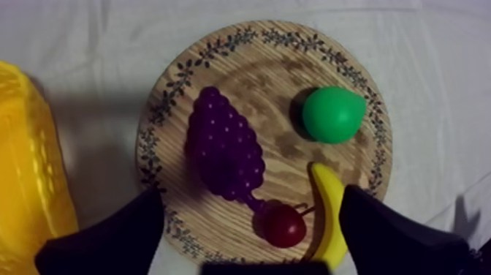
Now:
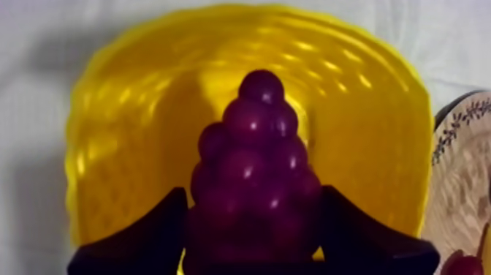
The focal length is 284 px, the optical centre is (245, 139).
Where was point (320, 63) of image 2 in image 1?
[10, 83]
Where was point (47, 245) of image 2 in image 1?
out of view
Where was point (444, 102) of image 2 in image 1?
[171, 56]
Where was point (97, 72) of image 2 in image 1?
out of view
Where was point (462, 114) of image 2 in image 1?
[194, 59]
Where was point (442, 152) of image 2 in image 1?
[173, 104]
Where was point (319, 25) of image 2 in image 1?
out of view
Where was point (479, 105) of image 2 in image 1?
[223, 42]
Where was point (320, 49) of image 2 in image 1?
out of view
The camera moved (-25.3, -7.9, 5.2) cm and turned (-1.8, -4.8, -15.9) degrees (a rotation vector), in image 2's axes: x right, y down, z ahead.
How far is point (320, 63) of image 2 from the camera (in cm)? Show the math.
Same point in image 1: (10, 83)
Lens distortion: too large to triangulate
Depth by eye ~ 18.0 cm
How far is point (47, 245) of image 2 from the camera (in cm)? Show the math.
Same point in image 1: out of view, so can't triangulate
Depth by eye ~ 21.5 cm
